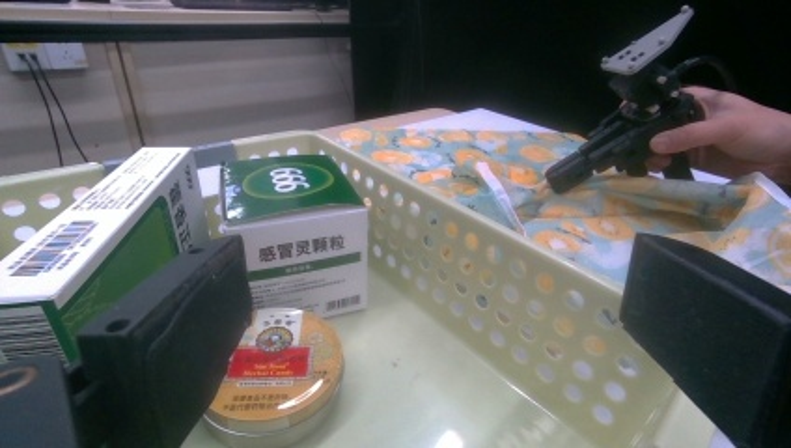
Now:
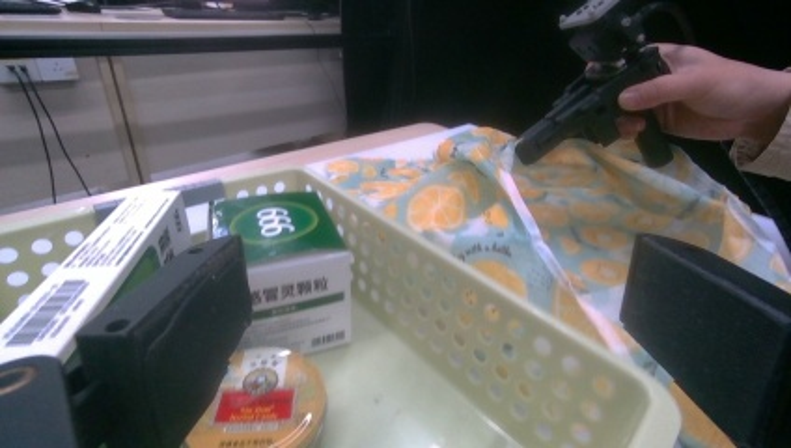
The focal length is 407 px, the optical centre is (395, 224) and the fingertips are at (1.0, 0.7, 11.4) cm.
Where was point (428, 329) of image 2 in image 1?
[448, 292]
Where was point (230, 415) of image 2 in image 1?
[243, 371]
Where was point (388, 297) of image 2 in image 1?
[406, 262]
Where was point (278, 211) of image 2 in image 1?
[292, 171]
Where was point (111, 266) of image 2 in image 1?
[120, 209]
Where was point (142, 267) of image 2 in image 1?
[152, 215]
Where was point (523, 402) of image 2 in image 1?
[549, 364]
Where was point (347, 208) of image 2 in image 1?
[363, 171]
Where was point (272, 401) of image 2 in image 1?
[287, 358]
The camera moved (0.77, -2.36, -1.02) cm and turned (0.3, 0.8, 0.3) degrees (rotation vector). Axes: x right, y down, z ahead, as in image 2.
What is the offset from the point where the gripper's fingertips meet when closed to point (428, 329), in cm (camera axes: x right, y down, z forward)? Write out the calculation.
In image 1: (448, 292)
Lens distortion: small
Corrected for the turn = (448, 292) rotated by (-0.3, -0.8, -0.3) degrees = (443, 294)
Parallax in y = 294 - 329 = -35 px
Pixels from centre = 294 - 224 = 70 px
Depth = (focal length * move down - pixels from centre * move ahead) / parallax = (407 * (-2.36) - 70 * (-1.02)) / (-35) = (-960.52 - (-71.4)) / (-35) = -889.12 / (-35) = 25.4 cm
Right of the camera = (x - centre x) * depth / focal length = (428 - 395) * 25.4 / 407 = 2.1 cm
Down from the camera = (y - centre y) * depth / focal length = (329 - 224) * 25.4 / 407 = 6.6 cm
From the fingertips = (right, down, depth) - fingertips = (2.1, 6.6, 25.4) - (1.0, 0.7, 11.4) = (1.1, 5.9, 14.0) cm
If I closed now, would that point be between the fingertips? no
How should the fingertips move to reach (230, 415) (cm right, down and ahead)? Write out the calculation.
In image 1: (243, 371)
Lens distortion: small
Corrected for the turn = (243, 371) rotated by (-0.3, -0.8, -0.3) degrees = (237, 375)
Parallax in y = 375 - 415 = -40 px
Pixels from centre = 375 - 224 = 151 px
Depth = (focal length * move down - pixels from centre * move ahead) / parallax = (407 * (-2.36) - 151 * (-1.02)) / (-40) = (-960.52 - (-154.02)) / (-40) = -806.5 / (-40) = 20.2 cm
Right of the camera ≈ -8.3 cm
Down from the camera ≈ 9.6 cm
From the fingertips = (right, down, depth) - fingertips = (-8.3, 9.6, 20.2) - (1.0, 0.7, 11.4) = (-9.3, 8.9, 8.8) cm
If I closed now, would that point be between the fingertips? no
